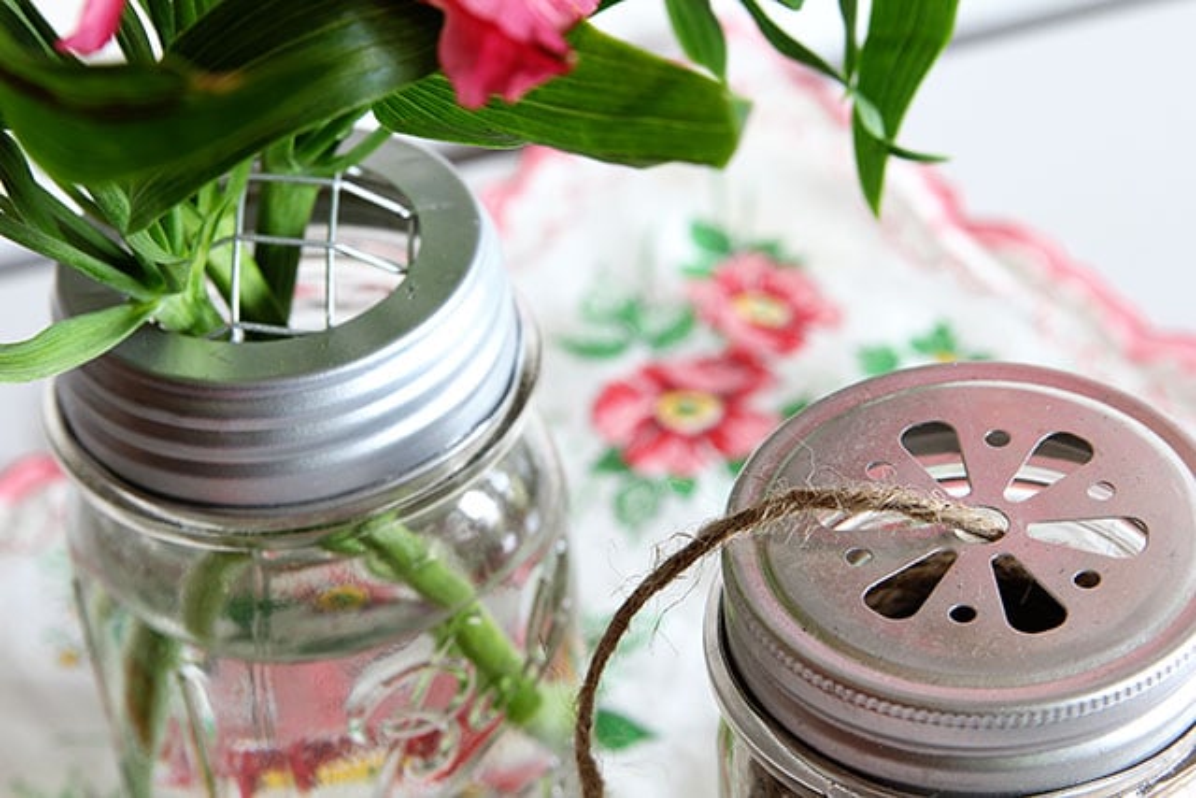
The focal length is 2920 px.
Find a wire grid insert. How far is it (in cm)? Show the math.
Position in the image: (324, 255)
Opposite edges: (213, 335), (410, 206)
Size in pixels = sqrt((410 - 213)^2 + (335 - 206)^2) = 235 px
True size: about 4.0 cm
Distance from the camera = focal length * true size / size in pixels = 2920 * 4.0 / 235 = 49.7 cm
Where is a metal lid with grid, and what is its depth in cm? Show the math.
Position in the image: (333, 361)
Opposite edges: (94, 462), (501, 268)
Size in pixels = sqrt((501 - 94)^2 + (462 - 268)^2) = 451 px
True size: about 7.0 cm
Distance from the camera = focal length * true size / size in pixels = 2920 * 7.0 / 451 = 45.3 cm
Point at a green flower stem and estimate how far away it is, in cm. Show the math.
Position in the image: (462, 619)
Opposite edges: (378, 522), (537, 709)
Size in pixels = sqrt((537 - 378)^2 + (709 - 522)^2) = 245 px
True size: about 4.1 cm
Distance from the camera = focal length * true size / size in pixels = 2920 * 4.1 / 245 = 48.9 cm
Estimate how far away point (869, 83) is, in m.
0.453
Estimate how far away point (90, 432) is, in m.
0.462
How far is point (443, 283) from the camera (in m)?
0.457
